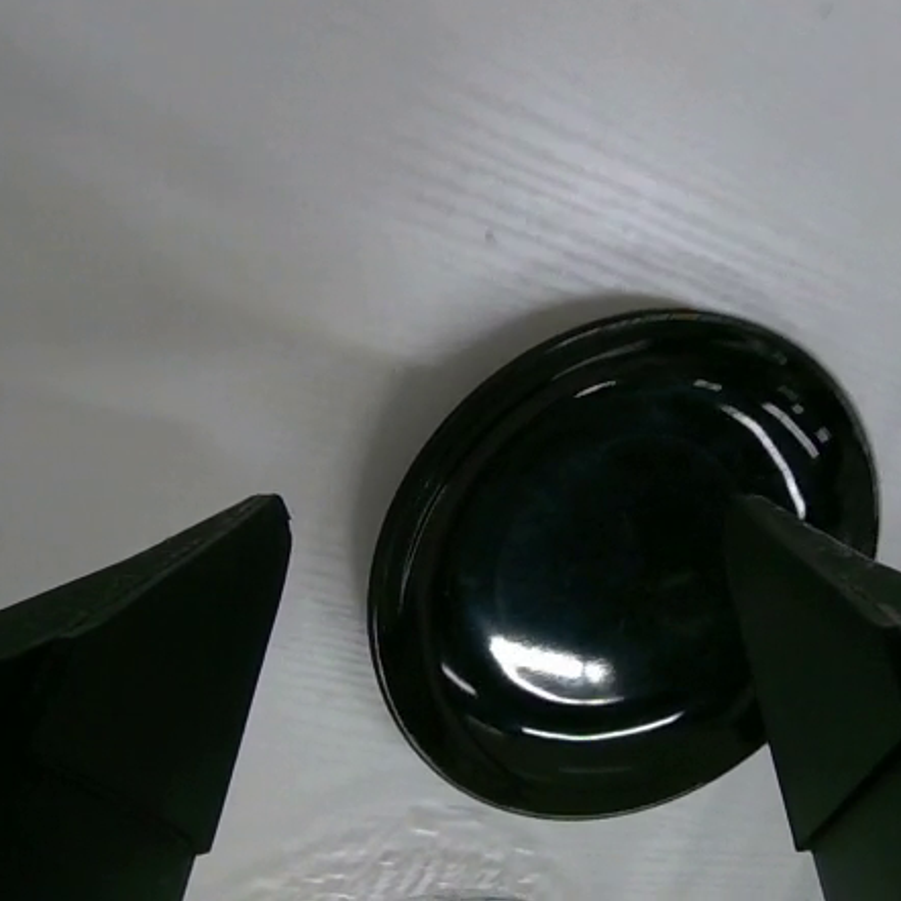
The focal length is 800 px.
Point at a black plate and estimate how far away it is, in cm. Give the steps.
Pixel: (559, 659)
Edges: (476, 795), (749, 325)
Span in the image = √((749 - 476)² + (795 - 325)²) = 544 px
Physical span ≈ 14.6 cm
Distance = focal length × physical span / span in the image = 800 × 14.6 / 544 = 21.5 cm
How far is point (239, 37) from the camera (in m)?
0.16
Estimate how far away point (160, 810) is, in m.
0.10
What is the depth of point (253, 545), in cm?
13.4
